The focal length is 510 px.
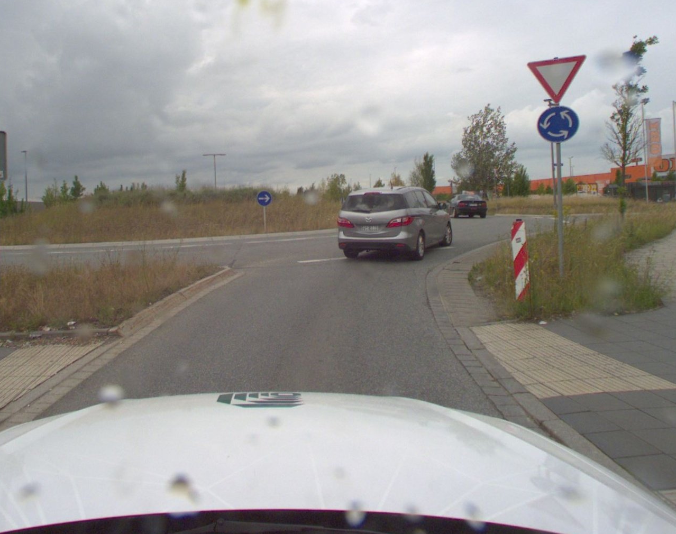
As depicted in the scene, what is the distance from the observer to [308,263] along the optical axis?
11.3 metres

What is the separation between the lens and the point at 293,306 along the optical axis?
23.8 feet

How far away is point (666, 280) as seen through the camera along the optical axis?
8638mm

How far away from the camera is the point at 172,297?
7341 mm

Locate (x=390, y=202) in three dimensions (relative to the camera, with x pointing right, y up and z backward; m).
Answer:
(0.98, 1.35, -10.84)

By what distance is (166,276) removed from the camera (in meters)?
8.39

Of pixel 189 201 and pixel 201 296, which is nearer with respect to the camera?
pixel 201 296

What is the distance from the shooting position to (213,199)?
2460cm

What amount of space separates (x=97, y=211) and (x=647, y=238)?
20489mm

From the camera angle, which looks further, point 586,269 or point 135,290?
point 586,269

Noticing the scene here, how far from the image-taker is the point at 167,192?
80.6 feet

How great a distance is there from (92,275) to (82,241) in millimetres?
10719

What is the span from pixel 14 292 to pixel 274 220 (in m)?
15.2

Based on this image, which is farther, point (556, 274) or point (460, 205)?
point (460, 205)

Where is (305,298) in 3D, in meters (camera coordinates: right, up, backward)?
(-0.54, -0.45, -7.69)

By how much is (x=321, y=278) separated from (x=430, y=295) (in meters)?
2.07

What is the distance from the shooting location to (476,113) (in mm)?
56500

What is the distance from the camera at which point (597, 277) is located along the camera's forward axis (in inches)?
293

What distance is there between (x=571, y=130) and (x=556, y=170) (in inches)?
1079

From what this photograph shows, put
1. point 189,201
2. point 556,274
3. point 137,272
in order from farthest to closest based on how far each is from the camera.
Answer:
point 189,201, point 556,274, point 137,272

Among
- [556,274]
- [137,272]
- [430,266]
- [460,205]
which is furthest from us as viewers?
[460,205]

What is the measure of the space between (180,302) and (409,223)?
5.37m

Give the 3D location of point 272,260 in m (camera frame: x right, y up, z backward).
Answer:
(-1.56, 0.14, -11.70)
